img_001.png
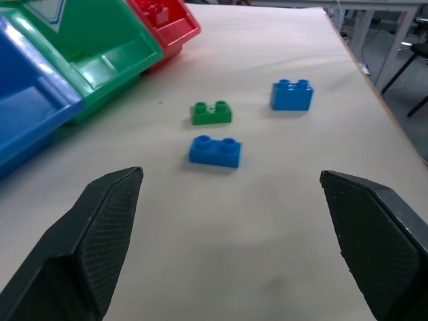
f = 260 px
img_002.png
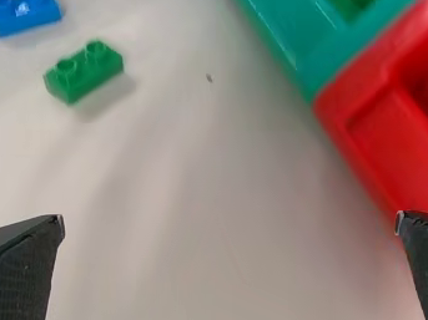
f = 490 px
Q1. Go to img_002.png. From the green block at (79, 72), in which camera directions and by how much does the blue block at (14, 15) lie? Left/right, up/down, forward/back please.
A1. left by 35 millimetres, then up by 31 millimetres, then forward by 17 millimetres

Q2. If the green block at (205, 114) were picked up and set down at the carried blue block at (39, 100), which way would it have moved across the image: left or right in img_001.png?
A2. left

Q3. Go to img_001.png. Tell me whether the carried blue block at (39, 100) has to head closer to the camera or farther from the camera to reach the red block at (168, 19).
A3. farther

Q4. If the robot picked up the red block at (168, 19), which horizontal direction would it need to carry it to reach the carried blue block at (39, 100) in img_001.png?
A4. left

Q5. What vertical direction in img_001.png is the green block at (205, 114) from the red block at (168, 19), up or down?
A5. down

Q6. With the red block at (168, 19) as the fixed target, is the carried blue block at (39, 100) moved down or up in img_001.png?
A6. up

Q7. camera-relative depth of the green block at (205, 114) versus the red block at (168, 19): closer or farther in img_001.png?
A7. closer

